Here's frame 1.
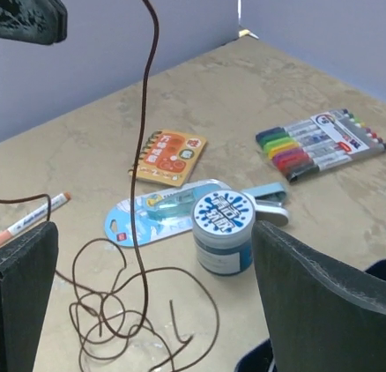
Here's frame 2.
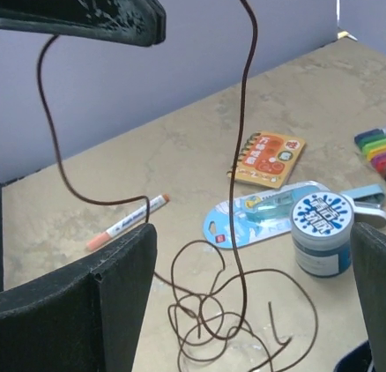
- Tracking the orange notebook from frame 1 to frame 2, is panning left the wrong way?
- yes
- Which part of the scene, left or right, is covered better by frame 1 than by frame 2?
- right
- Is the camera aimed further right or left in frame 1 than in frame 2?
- right
